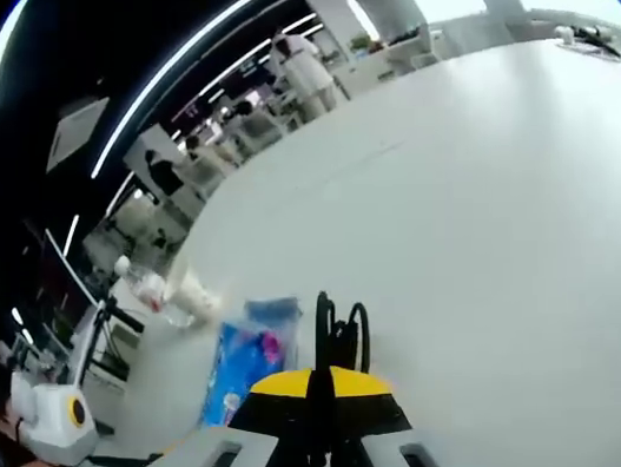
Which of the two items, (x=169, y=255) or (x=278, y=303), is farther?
(x=169, y=255)

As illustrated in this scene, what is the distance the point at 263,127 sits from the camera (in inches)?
98.33

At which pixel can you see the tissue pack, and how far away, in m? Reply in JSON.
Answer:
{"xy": [242, 362], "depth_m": 0.233}

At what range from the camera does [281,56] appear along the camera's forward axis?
2098mm

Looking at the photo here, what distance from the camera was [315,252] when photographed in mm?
338

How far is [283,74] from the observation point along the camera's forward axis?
2273mm

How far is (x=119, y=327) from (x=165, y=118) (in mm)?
3856

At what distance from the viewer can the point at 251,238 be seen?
49.1 cm

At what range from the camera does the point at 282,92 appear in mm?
2817

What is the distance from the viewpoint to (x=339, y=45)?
3775mm

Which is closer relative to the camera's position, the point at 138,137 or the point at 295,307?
the point at 295,307

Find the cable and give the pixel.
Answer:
(344, 342)

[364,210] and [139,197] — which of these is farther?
[139,197]

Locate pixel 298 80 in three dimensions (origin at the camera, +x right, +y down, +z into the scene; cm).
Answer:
(-12.7, -159.9, 226.2)

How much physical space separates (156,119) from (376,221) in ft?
16.29

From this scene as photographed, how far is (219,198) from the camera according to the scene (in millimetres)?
924

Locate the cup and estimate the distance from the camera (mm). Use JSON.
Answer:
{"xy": [203, 297], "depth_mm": 360}

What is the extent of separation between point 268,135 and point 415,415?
2.76 meters

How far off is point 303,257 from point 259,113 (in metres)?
2.45

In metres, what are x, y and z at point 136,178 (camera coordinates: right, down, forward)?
(-3.197, -1.064, 3.713)
